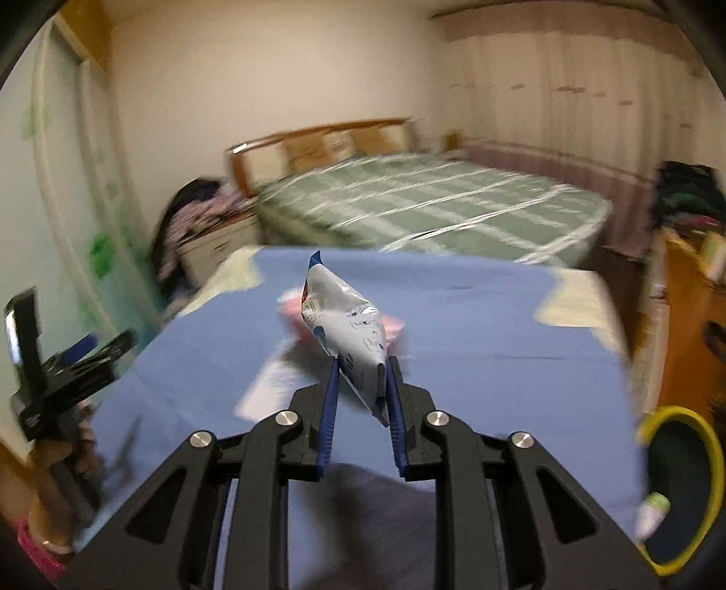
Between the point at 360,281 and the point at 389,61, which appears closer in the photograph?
the point at 360,281

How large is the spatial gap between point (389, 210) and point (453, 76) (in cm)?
277.1

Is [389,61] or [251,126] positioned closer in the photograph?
[251,126]

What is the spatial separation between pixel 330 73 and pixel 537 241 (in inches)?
96.81

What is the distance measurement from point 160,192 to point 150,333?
1214 millimetres

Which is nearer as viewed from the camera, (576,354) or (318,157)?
(576,354)

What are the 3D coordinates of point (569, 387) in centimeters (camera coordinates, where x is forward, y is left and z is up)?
(20.0, -20.0, -8.6)

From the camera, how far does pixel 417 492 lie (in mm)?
162

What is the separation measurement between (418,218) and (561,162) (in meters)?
2.18

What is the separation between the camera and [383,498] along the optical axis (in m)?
0.16

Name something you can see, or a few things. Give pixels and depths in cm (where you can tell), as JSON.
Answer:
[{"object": "table", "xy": [499, 363], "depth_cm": 24.4}, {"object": "pink carton", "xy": [395, 327]}]

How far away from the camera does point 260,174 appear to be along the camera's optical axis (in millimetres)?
2096

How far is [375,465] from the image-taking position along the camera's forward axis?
186 mm

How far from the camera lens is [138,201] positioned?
166.6 cm

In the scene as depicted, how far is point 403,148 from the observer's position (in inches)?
106.27

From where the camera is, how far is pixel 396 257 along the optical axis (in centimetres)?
40.5

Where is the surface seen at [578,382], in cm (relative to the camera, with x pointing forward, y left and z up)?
(20.1, -21.4, -8.3)

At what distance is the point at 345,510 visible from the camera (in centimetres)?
15.7
